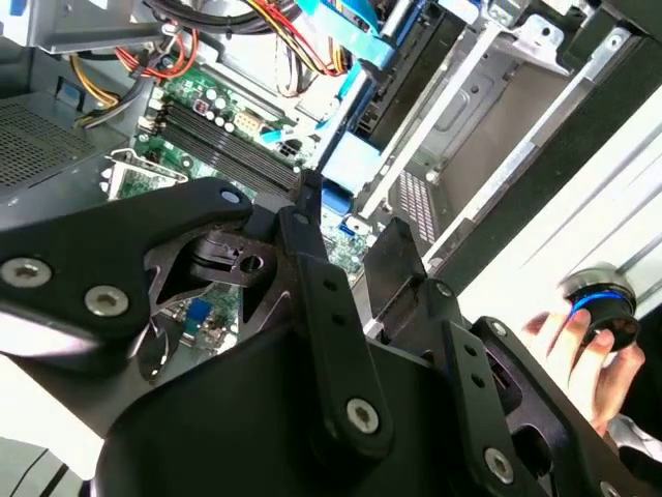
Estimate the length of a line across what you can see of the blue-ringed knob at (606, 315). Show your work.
Actual span ≈ 7.9 cm
Endpoints: (588, 267), (619, 349)
Apparent span = √((619 - 588)² + (349 - 267)²) = 88 px
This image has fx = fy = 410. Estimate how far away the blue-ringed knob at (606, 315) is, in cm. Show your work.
Distance = focal length × actual span / apparent span = 410 × 7.9 / 88 = 36.8 cm
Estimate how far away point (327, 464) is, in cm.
6.1
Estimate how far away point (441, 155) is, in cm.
36.1
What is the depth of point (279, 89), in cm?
33.8
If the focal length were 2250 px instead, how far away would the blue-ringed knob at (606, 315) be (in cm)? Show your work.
Distance = focal length × actual span / apparent span = 2250 × 7.9 / 88 = 202.0 cm
